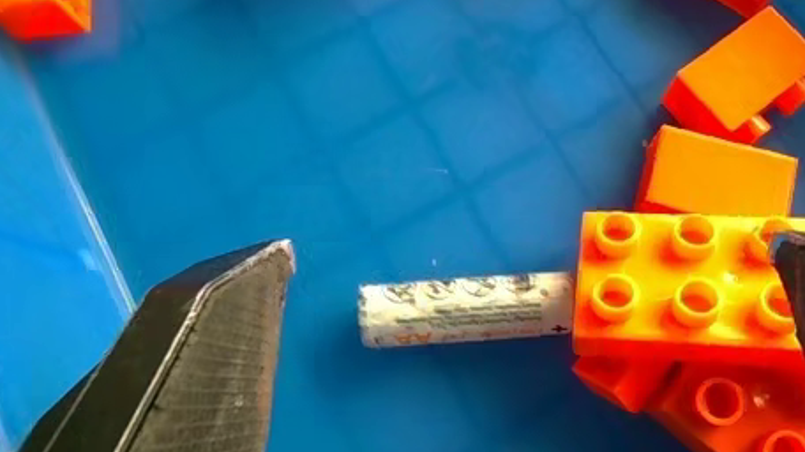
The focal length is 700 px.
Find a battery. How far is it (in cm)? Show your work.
Location: (532, 302)
Edge pixels: (464, 277), (468, 340)
Size in pixels = √((468 - 464)² + (340 - 277)²) = 63 px
Real size ≈ 1.4 cm
Distance from the camera = focal length · real size / size in pixels = 700 · 1.4 / 63 = 15.6 cm
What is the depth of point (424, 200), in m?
0.166
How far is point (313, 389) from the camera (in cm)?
15.4
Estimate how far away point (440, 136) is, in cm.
17.1
